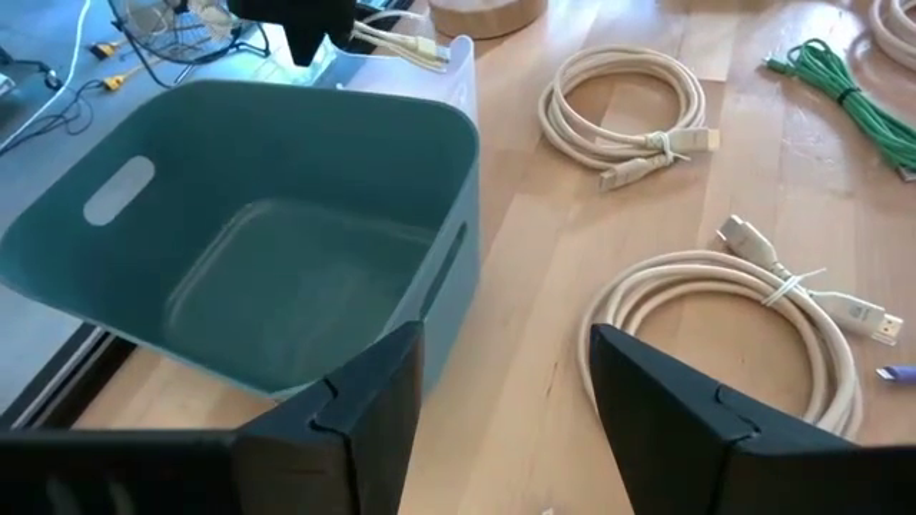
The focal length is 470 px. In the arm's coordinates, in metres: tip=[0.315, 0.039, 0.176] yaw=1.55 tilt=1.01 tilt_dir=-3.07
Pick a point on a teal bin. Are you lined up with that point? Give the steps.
Teal bin: pixel (245, 258)
Where the gripper would land if it went straight down: (533, 498)
Error right in the image ≈ -0.223 m
Error up in the image ≈ 0.189 m
Image right, in the arm's axes = (cos(yaw), sin(yaw)) = (cos(1.55), sin(1.55)) = (0.021, 1.000)
Image up, in the arm's axes = (-sin(yaw), cos(yaw)) = (-1.000, 0.021)
Move = error right × image right + error up × image up = -0.223 × (0.021, 1.000) + 0.189 × (-1.000, 0.021) = (-0.194, -0.219) m
Goal = tip + move = (0.315, 0.039) + (-0.194, -0.219) = (0.121, -0.180) m
Distance to move = √((-0.194)² + (-0.219)²) = 0.293 m
Lined up (within 0.02 m)? 0.293 ≥ 0.02, so no
